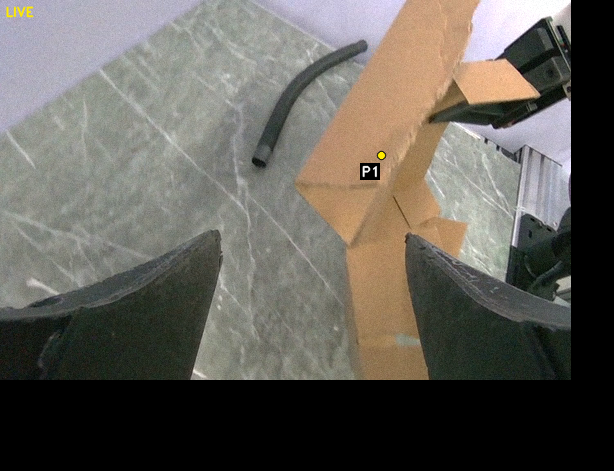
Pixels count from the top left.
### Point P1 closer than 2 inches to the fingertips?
No.

